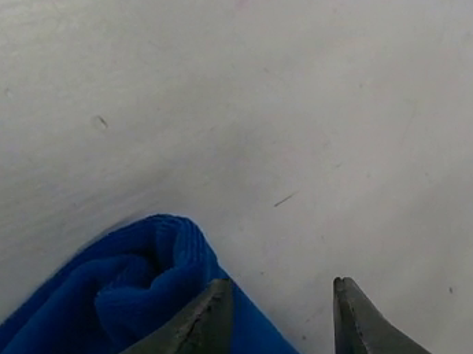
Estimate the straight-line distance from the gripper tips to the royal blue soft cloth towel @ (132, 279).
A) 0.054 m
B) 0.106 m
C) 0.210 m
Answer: A)
